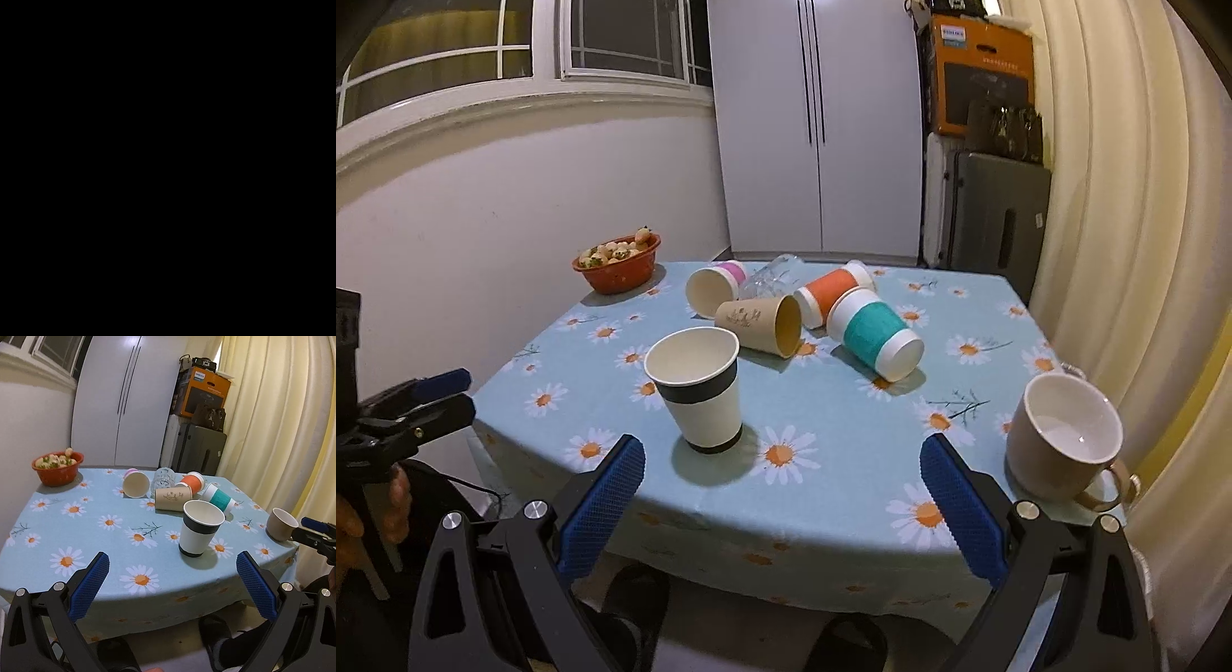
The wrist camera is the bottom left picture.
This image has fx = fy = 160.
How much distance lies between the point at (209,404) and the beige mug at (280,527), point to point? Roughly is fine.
The distance is about 1406 mm.

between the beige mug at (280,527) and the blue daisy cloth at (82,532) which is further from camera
The beige mug, I'd say.

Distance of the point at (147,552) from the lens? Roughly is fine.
About 283 mm from the camera.

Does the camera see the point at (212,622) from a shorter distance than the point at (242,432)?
yep

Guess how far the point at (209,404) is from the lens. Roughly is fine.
Depth: 1302 mm.

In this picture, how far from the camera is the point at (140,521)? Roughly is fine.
The camera is 358 mm from the point at (140,521).

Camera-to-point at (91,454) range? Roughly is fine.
Maybe 1504 mm.

